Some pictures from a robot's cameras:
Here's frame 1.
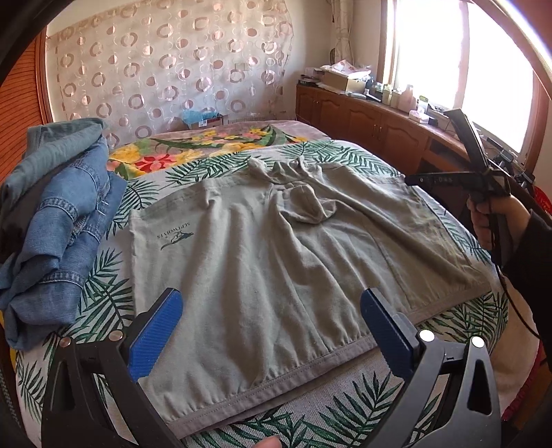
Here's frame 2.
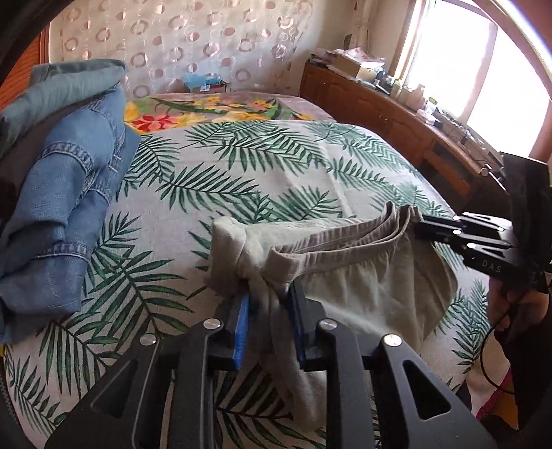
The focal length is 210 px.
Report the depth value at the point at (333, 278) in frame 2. 5.8 inches
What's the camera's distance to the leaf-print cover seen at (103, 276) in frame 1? 6.8 inches
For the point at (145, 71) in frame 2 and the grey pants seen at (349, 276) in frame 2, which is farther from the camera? The point at (145, 71) in frame 2
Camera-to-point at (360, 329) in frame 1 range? 5.7 inches
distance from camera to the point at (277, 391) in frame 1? 4.4 inches
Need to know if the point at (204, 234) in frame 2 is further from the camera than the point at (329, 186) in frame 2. No
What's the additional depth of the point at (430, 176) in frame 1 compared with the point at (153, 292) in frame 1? 3.6 inches
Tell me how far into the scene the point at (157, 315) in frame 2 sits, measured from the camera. 4.9 inches
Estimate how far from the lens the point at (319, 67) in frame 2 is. 59.0 inches
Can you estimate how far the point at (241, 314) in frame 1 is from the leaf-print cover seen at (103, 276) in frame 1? 6.2 inches
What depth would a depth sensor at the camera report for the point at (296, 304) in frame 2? 3.7 inches
